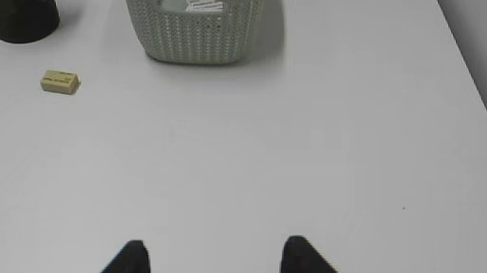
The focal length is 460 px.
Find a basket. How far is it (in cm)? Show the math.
Location: (198, 35)
Edge pixels: (130, 17), (261, 17)
Size in pixels = 261 - 130 = 131 px
Real size ≈ 13.7 cm
Distance from the camera = focal length · real size / size in pixels = 460 · 13.7 / 131 = 48.1 cm
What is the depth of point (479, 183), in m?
0.433
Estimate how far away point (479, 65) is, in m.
0.548
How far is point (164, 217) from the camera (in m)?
0.402
